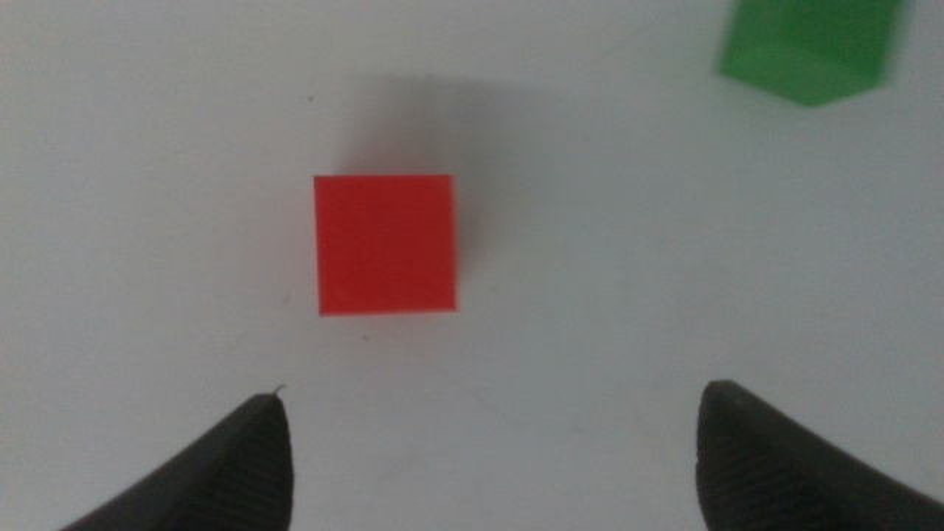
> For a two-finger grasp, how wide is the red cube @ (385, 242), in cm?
5.0 cm
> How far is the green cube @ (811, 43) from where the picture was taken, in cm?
26.1 cm
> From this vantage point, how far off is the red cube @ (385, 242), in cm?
23.9 cm
